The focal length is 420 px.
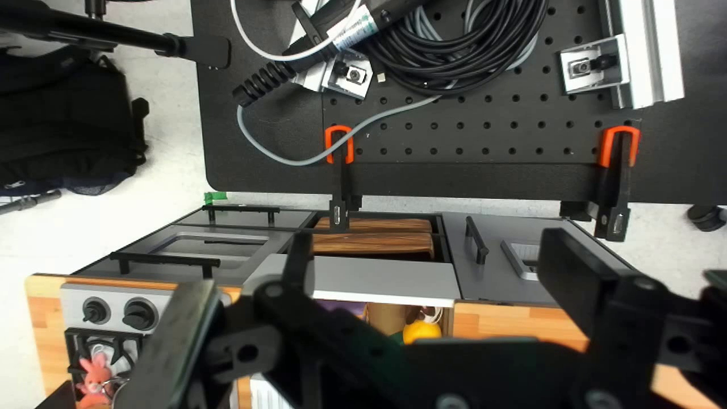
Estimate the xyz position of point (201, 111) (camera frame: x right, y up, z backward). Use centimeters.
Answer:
(-17.9, 10.4, -46.5)

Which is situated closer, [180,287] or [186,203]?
[180,287]

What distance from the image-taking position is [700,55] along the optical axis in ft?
1.235

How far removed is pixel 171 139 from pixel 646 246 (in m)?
1.332

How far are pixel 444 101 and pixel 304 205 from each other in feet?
2.788

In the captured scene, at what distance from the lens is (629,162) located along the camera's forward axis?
376 millimetres

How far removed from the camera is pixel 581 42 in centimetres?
38.4

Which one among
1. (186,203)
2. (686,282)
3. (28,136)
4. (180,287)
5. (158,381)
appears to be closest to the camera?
(158,381)

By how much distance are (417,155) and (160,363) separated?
0.368m

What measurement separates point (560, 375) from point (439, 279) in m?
0.634

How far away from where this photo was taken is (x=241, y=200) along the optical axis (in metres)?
1.223

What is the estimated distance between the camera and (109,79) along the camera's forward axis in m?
1.150

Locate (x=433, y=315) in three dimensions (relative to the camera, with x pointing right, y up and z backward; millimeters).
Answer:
(116, -181, -682)

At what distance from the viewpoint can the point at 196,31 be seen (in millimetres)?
444

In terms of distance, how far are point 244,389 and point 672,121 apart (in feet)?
2.342

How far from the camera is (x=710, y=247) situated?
102.6cm

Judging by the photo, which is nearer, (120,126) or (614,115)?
(614,115)

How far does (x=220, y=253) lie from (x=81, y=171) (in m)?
0.559

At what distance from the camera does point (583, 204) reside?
0.433 meters

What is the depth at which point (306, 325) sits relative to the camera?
90mm

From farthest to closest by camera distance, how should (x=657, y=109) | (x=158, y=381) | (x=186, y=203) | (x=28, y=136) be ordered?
(x=186, y=203), (x=28, y=136), (x=657, y=109), (x=158, y=381)

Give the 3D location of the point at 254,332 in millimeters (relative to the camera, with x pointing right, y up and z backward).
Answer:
(-28, -34, -109)

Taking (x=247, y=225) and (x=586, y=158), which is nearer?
(x=586, y=158)
